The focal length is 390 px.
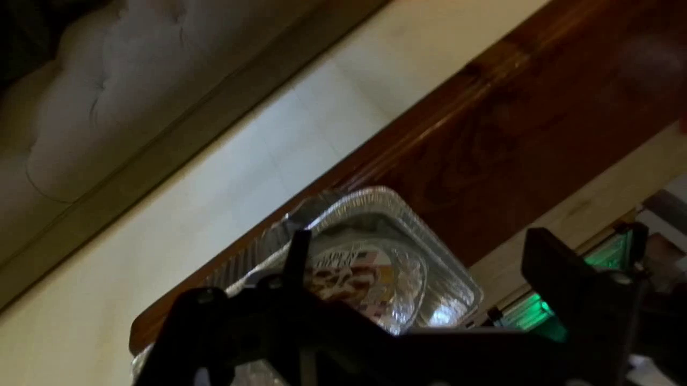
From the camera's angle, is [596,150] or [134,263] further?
[134,263]

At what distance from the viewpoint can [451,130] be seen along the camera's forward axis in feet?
1.22

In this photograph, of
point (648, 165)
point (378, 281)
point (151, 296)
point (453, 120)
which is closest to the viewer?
point (453, 120)

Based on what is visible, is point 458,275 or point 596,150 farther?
point 596,150

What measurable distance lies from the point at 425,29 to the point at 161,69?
1.314 feet

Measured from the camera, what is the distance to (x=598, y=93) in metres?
0.42

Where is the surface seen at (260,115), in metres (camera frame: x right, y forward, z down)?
(-0.145, 0.669, -0.136)

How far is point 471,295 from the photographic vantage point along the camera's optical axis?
473 millimetres

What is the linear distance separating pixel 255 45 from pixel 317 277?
0.40m

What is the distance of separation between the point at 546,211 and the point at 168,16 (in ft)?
2.06

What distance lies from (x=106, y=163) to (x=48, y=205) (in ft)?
0.39

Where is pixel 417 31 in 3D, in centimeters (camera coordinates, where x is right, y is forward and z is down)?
(10.8, 59.1, -24.5)

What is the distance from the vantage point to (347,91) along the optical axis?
0.59 meters

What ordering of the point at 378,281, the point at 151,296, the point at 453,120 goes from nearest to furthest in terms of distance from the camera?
the point at 453,120 → the point at 378,281 → the point at 151,296

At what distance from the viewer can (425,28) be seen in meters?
0.59

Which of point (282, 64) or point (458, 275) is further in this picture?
point (282, 64)

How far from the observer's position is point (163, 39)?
0.59 meters

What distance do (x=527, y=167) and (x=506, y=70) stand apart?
0.14 meters

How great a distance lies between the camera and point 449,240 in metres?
0.49

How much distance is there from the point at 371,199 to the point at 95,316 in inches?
21.71

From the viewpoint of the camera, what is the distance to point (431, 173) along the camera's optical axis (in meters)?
0.40

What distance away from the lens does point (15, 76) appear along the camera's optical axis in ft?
2.24

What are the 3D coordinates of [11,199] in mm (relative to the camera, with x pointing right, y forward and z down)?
(-530, 624, 7)
